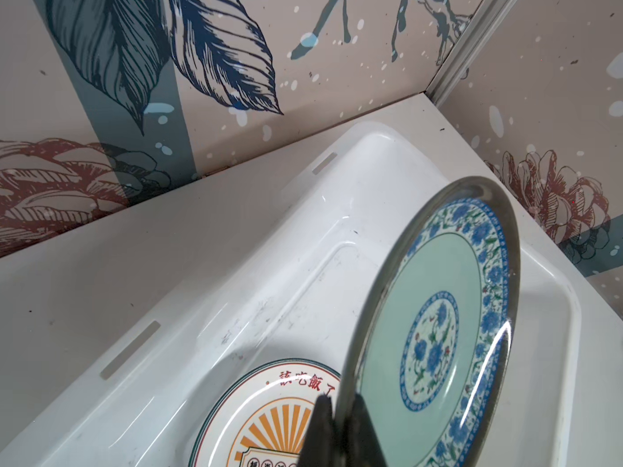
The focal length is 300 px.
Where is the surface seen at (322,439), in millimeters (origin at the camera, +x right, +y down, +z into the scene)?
(3, 48, 73)

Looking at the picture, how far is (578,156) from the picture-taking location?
51.8 centimetres

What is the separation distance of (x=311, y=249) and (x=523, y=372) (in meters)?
0.276

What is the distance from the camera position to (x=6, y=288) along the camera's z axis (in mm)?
320

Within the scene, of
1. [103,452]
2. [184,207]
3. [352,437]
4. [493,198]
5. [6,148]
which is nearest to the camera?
[352,437]

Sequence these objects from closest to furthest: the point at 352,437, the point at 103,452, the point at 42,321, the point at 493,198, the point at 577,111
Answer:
1. the point at 352,437
2. the point at 493,198
3. the point at 103,452
4. the point at 42,321
5. the point at 577,111

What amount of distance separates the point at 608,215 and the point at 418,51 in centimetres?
46.1

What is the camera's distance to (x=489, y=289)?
159 millimetres

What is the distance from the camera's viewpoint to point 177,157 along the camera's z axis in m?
0.394

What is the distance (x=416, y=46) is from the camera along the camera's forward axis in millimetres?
531

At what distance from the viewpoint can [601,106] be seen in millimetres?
465

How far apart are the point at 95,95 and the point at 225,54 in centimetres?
12.6

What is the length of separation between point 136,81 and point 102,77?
0.027m

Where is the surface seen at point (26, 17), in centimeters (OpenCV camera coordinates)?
(-19.1, -13.7, 22.3)

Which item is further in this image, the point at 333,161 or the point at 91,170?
the point at 91,170

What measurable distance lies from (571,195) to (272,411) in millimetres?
657

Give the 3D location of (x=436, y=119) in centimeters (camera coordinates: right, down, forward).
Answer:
(27.1, -23.0, 62.6)

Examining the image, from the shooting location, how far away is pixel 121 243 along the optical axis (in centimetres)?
36.4

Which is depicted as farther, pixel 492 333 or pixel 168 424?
pixel 168 424

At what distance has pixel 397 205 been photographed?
1.269 feet

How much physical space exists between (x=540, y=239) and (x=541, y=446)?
0.436 meters

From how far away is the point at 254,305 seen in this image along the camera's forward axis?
348mm

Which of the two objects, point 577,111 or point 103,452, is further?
point 577,111
